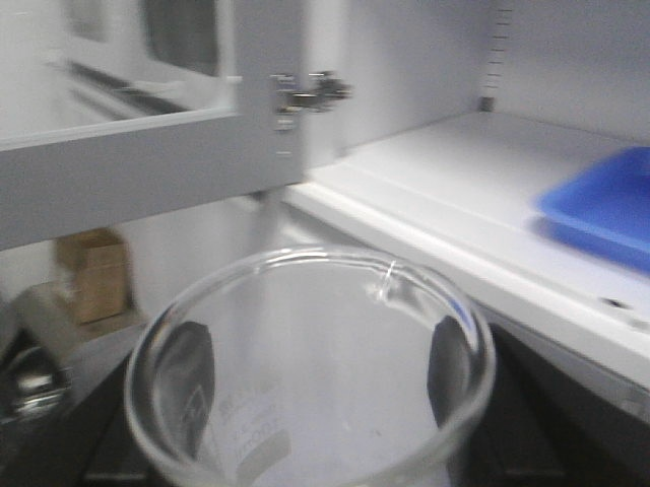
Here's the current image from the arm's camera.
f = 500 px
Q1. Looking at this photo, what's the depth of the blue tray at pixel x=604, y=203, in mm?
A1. 520 millimetres from the camera.

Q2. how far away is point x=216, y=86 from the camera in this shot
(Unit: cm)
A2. I'd estimate 52.3 centimetres.

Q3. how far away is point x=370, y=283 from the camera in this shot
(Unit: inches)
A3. Point x=370, y=283 sits about 4.5 inches away.

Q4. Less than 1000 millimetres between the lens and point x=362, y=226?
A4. Yes.

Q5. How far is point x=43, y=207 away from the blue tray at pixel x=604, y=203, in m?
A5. Best guess: 0.545 metres.

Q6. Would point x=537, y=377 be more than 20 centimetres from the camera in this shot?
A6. No.

